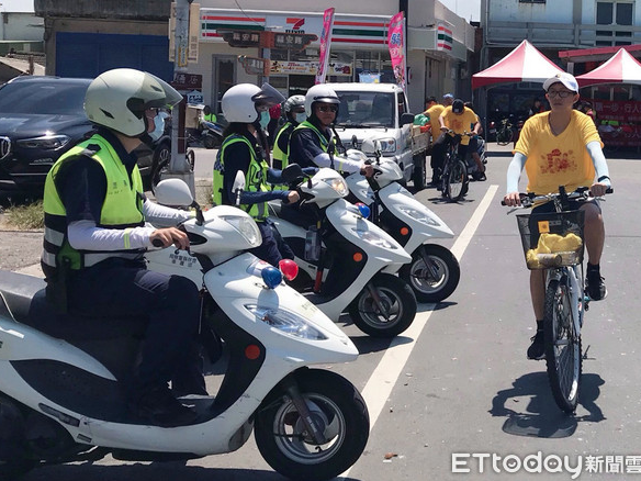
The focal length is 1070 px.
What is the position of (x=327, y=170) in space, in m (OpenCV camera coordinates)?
(0.05, -0.49, 7.57)

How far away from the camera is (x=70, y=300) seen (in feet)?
15.2

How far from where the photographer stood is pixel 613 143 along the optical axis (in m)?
34.9

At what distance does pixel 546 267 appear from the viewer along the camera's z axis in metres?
5.92

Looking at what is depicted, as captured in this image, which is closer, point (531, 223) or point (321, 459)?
point (321, 459)

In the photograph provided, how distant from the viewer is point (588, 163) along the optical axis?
6.78 meters

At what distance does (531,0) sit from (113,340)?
48.4 meters

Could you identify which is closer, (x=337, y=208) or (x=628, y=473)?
(x=628, y=473)

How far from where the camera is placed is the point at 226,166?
6883 mm

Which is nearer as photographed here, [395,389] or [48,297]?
[48,297]

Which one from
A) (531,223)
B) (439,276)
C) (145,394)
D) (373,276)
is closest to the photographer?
(145,394)

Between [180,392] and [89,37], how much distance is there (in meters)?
36.7

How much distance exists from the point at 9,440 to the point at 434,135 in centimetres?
1675

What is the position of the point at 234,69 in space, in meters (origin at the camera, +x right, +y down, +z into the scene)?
(-3.21, -6.35, 39.84)

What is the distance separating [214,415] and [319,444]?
1.57 feet

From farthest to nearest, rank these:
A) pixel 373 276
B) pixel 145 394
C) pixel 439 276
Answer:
1. pixel 439 276
2. pixel 373 276
3. pixel 145 394

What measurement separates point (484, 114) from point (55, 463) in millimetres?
39406

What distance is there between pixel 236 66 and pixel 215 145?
698 cm

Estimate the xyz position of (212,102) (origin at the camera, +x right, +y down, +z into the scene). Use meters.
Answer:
(-4.04, -5.14, 39.97)

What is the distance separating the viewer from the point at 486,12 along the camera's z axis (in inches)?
1967

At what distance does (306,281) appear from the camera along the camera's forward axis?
8181mm

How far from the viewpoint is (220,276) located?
4.73 m

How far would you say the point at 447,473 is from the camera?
5.05 meters
